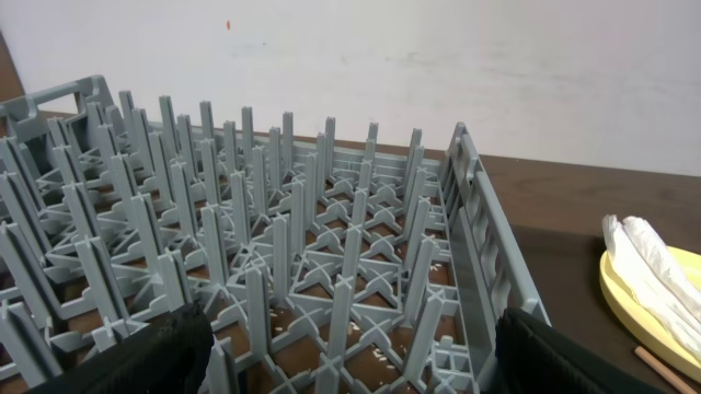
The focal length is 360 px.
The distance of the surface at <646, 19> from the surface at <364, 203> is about 0.537 m.
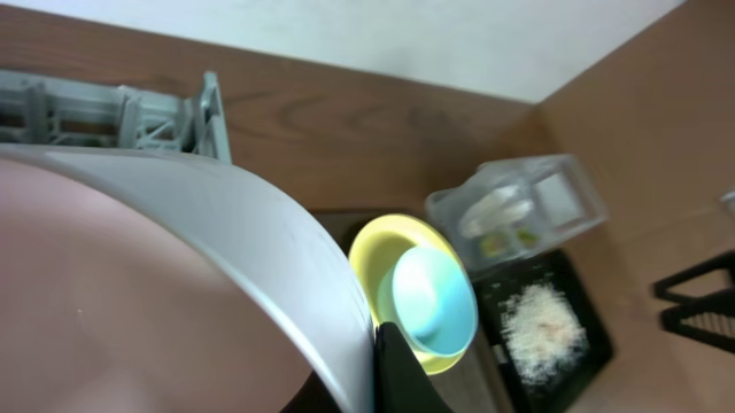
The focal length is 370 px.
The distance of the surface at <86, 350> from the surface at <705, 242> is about 1.006 m.
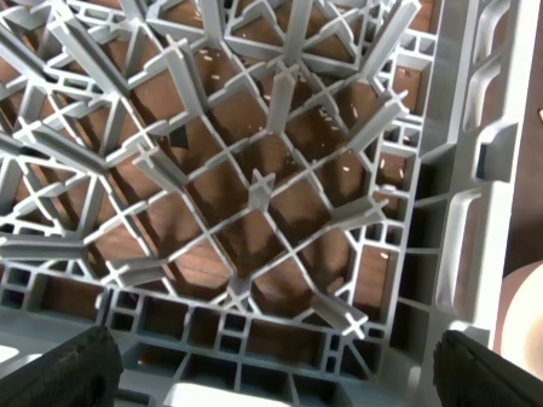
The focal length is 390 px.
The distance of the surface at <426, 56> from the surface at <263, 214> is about 0.156 m.
